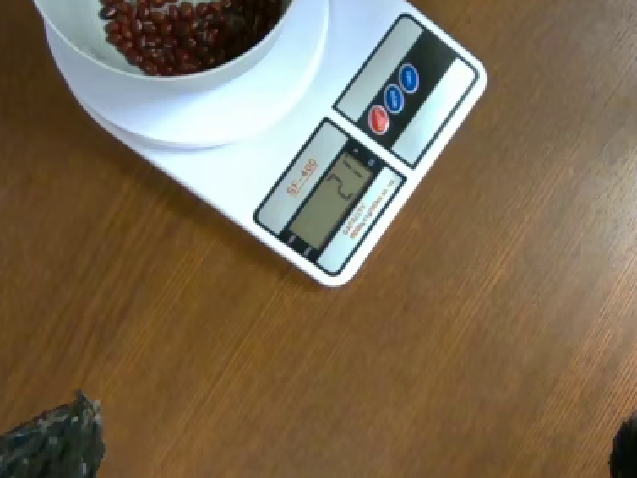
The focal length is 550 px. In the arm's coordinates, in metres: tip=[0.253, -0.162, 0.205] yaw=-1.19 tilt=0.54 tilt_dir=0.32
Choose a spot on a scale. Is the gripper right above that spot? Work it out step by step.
Scale: at (337, 119)
Where the gripper would land: (348, 337)
Error right in the picture ≈ -0.008 m
Error up in the picture ≈ 0.118 m
Picture right, in the arm's axes = (cos(yaw), sin(yaw)) = (cos(-1.19), sin(-1.19)) = (0.372, -0.928)
Picture up, in the arm's axes = (-sin(yaw), cos(yaw)) = (0.928, 0.372)
Move = error right * picture right + error up * picture up = -0.008 * (0.372, -0.928) + 0.118 * (0.928, 0.372) = (0.107, 0.051) m
Target = tip + move = (0.253, -0.162) + (0.107, 0.051) = (0.360, -0.111) m
Distance to move = sqrt(0.107^2 + 0.051^2) = 0.119 m
Lined up (within 0.02 m)? 0.119 >= 0.02, so no
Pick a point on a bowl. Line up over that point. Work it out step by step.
Bowl: at (78, 22)
Where the gripper would land: (348, 337)
Error right in the picture ≈ -0.127 m
Error up in the picture ≈ 0.147 m
Picture right, in the arm's axes = (cos(yaw), sin(yaw)) = (cos(-1.19), sin(-1.19)) = (0.372, -0.928)
Picture up, in the arm's axes = (-sin(yaw), cos(yaw)) = (0.928, 0.372)
Move = error right * picture right + error up * picture up = -0.127 * (0.372, -0.928) + 0.147 * (0.928, 0.372) = (0.089, 0.173) m
Target = tip + move = (0.253, -0.162) + (0.089, 0.173) = (0.342, 0.011) m
Distance to move = sqrt(0.089^2 + 0.173^2) = 0.195 m
Lined up already (within 0.02 m)? 0.195 >= 0.02, so no
